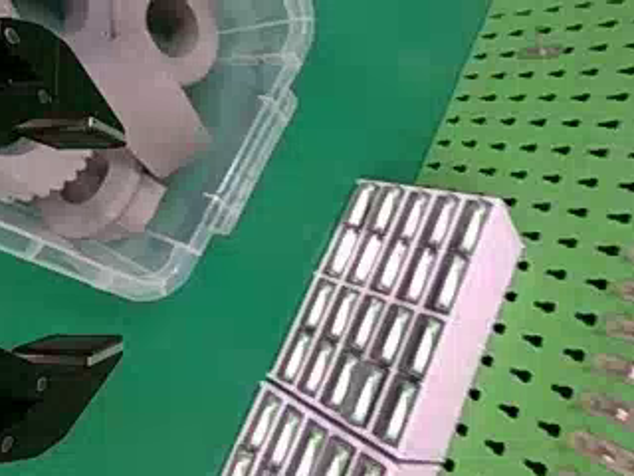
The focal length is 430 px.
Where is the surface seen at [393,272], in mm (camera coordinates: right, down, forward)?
(100, 46, 570)

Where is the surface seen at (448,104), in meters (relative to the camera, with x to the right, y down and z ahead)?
(0.255, -0.260, 0.837)

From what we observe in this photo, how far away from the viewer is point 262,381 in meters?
0.610

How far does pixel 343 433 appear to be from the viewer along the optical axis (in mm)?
510

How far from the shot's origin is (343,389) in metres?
0.536

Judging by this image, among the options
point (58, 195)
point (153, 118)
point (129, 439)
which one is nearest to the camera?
point (153, 118)

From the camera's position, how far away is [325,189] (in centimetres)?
63.2

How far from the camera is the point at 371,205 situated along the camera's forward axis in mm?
635

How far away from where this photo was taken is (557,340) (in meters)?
0.570

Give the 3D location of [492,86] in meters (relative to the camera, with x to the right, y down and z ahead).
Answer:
(0.324, -0.281, 0.799)

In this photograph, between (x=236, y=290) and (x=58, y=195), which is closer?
(x=58, y=195)

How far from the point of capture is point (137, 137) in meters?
0.283

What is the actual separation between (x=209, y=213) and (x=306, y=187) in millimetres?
290

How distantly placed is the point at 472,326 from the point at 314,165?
0.302 m

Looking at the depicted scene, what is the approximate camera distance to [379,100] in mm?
682

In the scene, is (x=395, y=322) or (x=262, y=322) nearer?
(x=395, y=322)

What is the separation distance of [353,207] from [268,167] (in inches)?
6.21

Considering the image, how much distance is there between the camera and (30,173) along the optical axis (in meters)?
0.258

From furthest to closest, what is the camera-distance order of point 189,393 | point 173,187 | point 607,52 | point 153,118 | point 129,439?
1. point 607,52
2. point 189,393
3. point 129,439
4. point 173,187
5. point 153,118

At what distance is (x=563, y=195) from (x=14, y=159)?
67.7cm

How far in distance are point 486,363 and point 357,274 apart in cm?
22.6

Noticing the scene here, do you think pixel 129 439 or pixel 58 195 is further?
pixel 129 439

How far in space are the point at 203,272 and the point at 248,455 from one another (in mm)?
261
